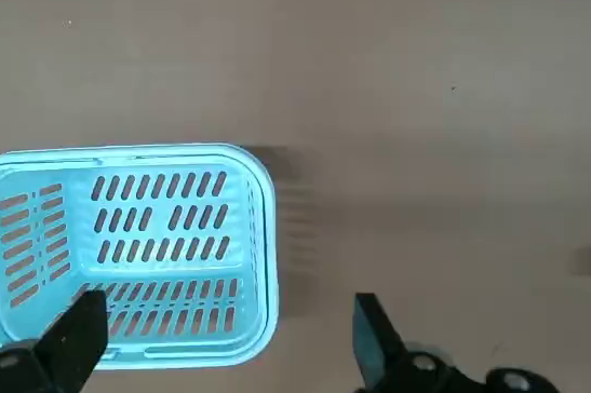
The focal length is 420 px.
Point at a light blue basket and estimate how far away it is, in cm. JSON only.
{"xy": [164, 227], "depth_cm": 60.8}
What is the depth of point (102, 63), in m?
0.581
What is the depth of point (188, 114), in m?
0.588
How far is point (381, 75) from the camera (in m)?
0.575
